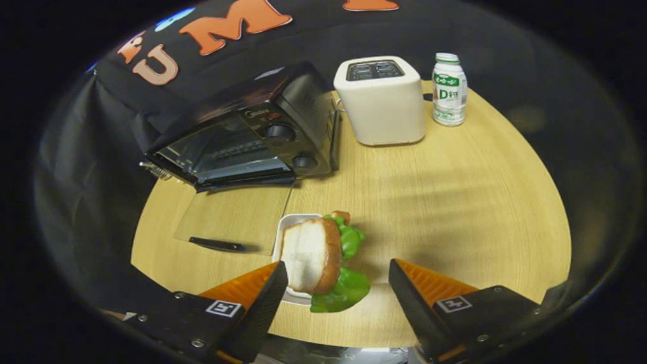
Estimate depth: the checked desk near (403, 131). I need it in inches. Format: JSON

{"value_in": null}

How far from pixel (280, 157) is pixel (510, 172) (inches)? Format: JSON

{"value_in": 15.6}

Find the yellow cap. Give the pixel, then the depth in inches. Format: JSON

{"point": null, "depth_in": null}

